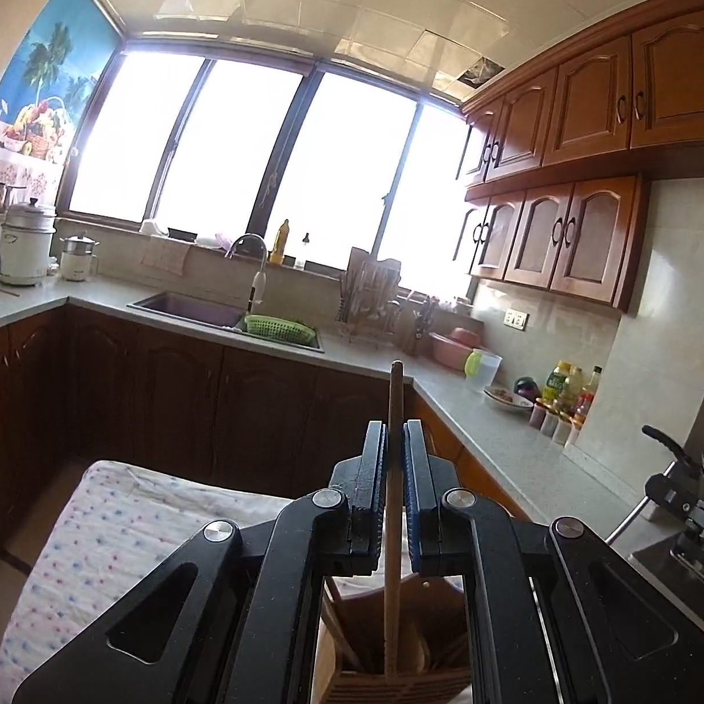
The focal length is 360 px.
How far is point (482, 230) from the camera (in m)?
1.618
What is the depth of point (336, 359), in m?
1.286
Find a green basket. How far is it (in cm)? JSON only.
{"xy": [268, 327], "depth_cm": 127.9}
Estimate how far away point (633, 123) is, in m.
0.666
